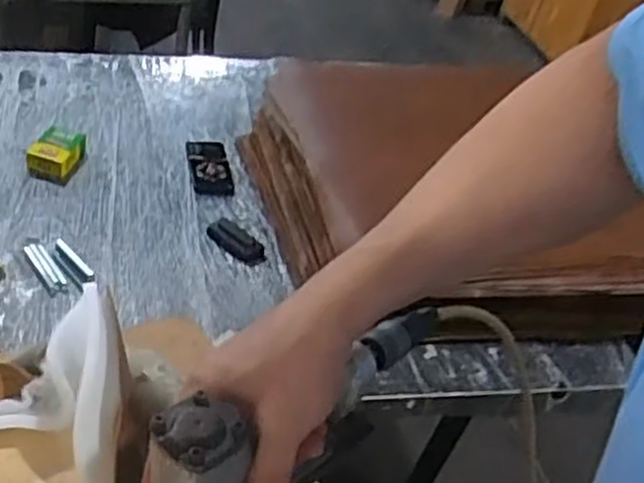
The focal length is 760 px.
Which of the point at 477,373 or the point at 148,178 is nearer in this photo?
the point at 477,373

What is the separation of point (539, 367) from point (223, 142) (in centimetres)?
74.0

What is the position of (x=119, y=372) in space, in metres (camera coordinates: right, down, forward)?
(-0.151, 0.097, 0.546)

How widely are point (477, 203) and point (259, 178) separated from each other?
1.031 meters

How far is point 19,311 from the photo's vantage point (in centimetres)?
108.9

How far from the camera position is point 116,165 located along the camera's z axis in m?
1.421

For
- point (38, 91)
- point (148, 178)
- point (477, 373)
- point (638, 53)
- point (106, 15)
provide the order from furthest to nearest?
1. point (106, 15)
2. point (38, 91)
3. point (148, 178)
4. point (477, 373)
5. point (638, 53)

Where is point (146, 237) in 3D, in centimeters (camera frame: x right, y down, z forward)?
(-30.2, -0.9, 129.2)

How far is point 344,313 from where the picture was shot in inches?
17.56

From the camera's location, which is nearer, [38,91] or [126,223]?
[126,223]

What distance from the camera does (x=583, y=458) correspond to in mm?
1676

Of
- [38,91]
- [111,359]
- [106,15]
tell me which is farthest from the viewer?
[106,15]

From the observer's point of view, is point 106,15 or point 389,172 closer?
point 389,172

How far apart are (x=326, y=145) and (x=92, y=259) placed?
432mm

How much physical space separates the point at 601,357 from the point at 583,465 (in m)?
0.492

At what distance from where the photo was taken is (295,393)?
434 mm

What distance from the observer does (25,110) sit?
1.494 meters

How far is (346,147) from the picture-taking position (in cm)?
132.5

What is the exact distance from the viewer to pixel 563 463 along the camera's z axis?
1671 millimetres

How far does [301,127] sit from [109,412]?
861 millimetres

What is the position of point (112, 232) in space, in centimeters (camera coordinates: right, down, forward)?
(-36.1, -1.8, 127.9)

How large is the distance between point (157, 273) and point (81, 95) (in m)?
0.557

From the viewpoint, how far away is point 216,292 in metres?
1.237
